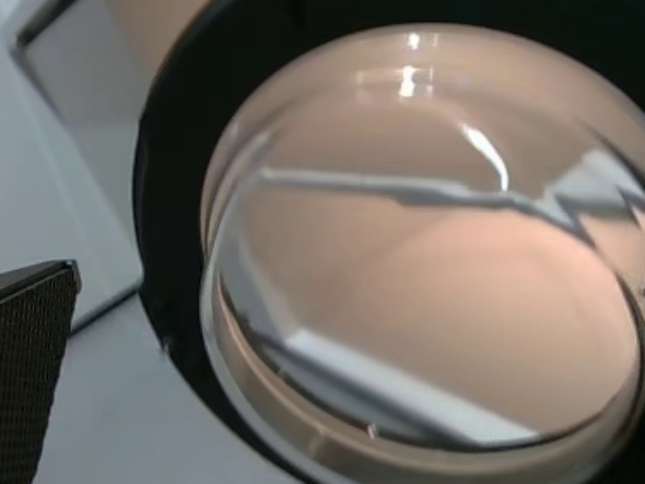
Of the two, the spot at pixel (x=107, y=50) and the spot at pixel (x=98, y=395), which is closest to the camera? The spot at pixel (x=107, y=50)
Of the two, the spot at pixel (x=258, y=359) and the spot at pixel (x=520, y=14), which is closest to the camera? The spot at pixel (x=520, y=14)
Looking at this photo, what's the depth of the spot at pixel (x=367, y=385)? 421 millimetres
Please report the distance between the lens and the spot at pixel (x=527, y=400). 386 millimetres
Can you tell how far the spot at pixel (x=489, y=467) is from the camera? 405 millimetres
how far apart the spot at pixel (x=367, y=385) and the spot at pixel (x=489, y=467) 85 millimetres
